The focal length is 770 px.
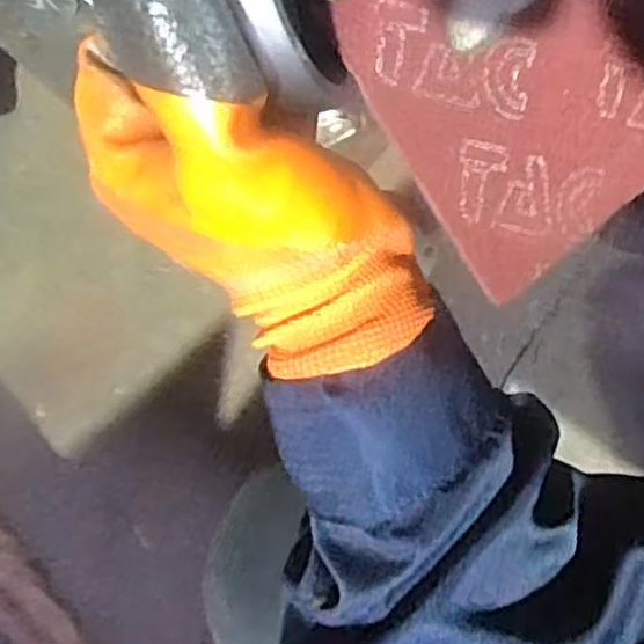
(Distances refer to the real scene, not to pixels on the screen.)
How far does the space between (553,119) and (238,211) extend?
5.01 inches

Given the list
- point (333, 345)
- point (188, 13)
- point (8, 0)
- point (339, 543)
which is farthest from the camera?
point (8, 0)

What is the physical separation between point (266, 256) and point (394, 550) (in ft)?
0.29

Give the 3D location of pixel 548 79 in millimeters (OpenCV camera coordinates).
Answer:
(80, -85, 254)

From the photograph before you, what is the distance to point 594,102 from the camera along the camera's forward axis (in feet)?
0.86

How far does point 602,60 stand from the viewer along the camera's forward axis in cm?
25.5

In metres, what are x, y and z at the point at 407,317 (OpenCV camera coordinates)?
(0.026, -0.002, 0.227)

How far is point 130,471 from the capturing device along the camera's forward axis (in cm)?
82.2

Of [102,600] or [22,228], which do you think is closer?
[102,600]

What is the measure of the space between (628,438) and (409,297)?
59.9cm

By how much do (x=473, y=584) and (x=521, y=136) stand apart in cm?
14.3

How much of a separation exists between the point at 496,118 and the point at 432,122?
0.02 meters

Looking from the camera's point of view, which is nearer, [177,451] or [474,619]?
[474,619]

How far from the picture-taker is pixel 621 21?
248mm

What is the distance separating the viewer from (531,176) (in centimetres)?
26.6

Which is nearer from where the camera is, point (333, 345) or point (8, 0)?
point (333, 345)

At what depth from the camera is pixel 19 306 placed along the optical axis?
85.1cm

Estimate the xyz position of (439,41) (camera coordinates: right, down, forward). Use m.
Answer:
(0.039, -0.093, 0.241)

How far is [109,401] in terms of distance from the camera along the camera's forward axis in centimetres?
82.3

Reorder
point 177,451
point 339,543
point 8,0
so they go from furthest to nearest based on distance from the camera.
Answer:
1. point 177,451
2. point 8,0
3. point 339,543

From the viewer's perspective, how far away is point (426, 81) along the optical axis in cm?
24.4

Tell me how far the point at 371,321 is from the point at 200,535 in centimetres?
59.4

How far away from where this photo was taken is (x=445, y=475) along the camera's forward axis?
0.23 m
